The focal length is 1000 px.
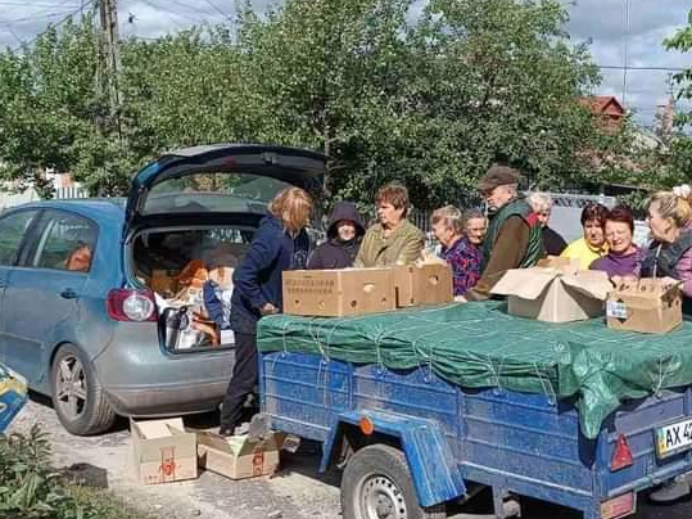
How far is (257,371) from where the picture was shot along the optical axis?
636 centimetres

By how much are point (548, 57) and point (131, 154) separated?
968 cm

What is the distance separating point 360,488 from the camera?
5031mm

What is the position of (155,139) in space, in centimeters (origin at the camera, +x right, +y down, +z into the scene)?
(-428, -273, 2357)

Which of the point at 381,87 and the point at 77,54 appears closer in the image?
the point at 381,87

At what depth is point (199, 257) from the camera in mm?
7933

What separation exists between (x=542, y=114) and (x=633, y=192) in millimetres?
5534

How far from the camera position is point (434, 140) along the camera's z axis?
61.9 feet

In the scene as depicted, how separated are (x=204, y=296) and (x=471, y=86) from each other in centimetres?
1357

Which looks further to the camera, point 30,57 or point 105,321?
point 30,57

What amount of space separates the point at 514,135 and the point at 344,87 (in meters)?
4.51

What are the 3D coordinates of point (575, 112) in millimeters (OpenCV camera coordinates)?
(5069, -3249, 21748)

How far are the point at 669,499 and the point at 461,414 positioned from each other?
1195 mm

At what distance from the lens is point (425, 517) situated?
4660mm

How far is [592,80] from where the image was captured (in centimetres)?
2278

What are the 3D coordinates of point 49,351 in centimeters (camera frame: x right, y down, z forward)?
(-212, 67, 750)

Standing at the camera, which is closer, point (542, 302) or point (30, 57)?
point (542, 302)

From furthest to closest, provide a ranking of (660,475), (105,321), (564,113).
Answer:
(564,113) → (105,321) → (660,475)

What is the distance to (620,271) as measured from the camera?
5959 mm

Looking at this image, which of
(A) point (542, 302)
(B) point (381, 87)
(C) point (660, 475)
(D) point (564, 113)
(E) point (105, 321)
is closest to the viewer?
(C) point (660, 475)

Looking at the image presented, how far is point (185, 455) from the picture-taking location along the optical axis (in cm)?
649

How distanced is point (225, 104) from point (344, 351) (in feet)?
43.9

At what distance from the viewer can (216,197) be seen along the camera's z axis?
26.1 feet
